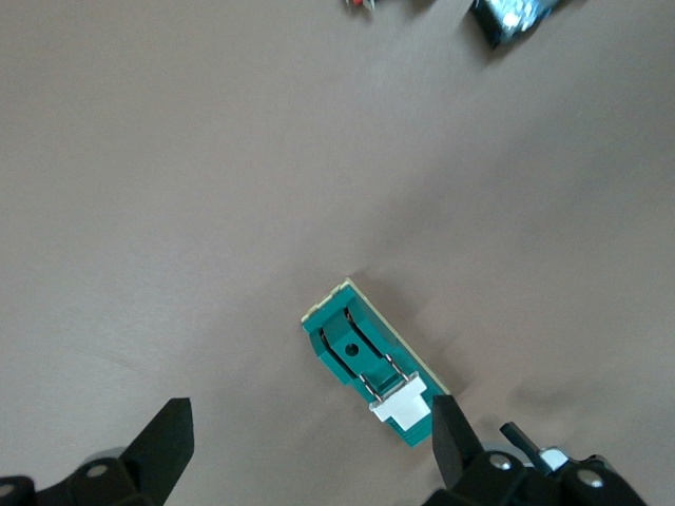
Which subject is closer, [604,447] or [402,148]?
[402,148]

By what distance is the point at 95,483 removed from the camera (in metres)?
0.098

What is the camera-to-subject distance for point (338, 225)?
0.290 metres

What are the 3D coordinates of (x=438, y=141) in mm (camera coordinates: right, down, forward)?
(67, -77, 279)

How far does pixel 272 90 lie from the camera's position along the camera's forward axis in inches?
10.90

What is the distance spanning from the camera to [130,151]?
286 mm

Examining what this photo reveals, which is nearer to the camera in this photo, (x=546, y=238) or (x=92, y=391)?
(x=546, y=238)

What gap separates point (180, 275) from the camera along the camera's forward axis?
0.299m

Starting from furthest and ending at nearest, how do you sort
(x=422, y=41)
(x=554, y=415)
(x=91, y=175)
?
1. (x=554, y=415)
2. (x=91, y=175)
3. (x=422, y=41)

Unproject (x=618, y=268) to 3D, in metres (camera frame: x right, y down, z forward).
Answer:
(0.200, 0.010, 0.290)

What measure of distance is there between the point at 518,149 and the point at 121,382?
340 millimetres

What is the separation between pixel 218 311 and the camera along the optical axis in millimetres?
303

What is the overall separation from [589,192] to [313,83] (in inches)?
8.05

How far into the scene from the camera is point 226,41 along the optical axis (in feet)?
0.895

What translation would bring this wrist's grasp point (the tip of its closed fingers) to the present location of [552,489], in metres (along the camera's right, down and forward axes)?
(0.063, -0.002, -0.064)

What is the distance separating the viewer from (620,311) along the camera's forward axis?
0.967ft

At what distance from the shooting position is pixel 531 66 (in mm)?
269

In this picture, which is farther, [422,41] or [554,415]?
[554,415]

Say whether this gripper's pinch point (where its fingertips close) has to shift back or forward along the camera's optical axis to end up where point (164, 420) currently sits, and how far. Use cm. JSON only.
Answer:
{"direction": "back", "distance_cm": 3.4}

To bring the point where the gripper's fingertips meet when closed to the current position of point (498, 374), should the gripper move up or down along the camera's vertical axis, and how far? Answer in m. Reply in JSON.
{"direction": "down", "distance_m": 0.031}

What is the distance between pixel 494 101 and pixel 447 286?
0.130 m

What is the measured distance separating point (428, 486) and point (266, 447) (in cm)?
13.3

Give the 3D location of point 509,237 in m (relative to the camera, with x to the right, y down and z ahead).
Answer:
(0.120, -0.012, 0.288)

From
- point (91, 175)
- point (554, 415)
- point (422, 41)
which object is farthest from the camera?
point (554, 415)

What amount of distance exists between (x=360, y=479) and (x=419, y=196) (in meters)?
0.225

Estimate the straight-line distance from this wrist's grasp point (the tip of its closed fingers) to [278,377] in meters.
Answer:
0.154

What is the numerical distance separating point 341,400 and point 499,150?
21.5 cm
